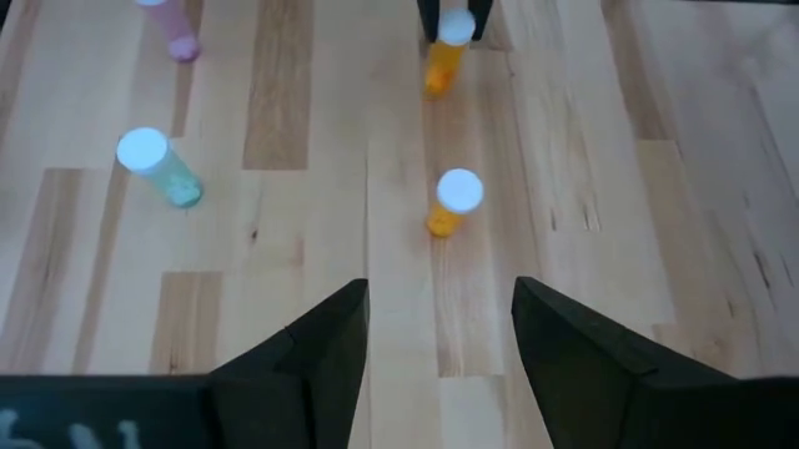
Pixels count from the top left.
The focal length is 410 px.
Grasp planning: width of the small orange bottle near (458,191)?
Around 0.8 inches.
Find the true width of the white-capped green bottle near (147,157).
Around 0.9 inches.
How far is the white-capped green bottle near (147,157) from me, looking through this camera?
Around 8.7 inches.
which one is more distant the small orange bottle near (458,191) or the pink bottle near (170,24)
The pink bottle.
